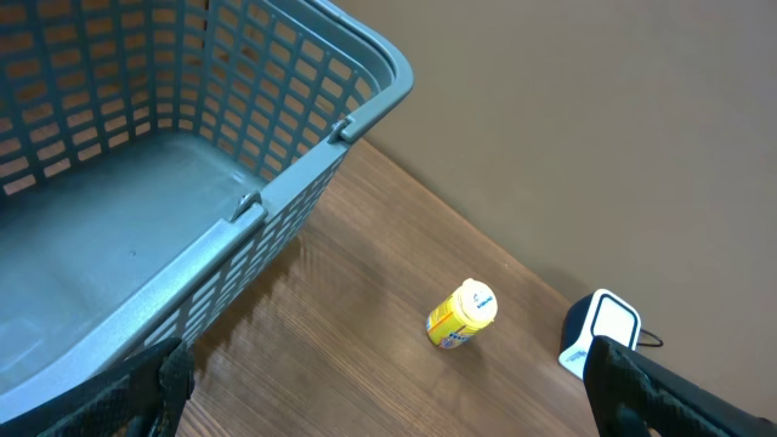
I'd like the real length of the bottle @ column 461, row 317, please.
10.8 cm
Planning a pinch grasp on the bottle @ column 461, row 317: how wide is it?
5.5 cm
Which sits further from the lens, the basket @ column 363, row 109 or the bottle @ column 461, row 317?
the bottle
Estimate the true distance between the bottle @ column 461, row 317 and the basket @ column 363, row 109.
29.1 cm
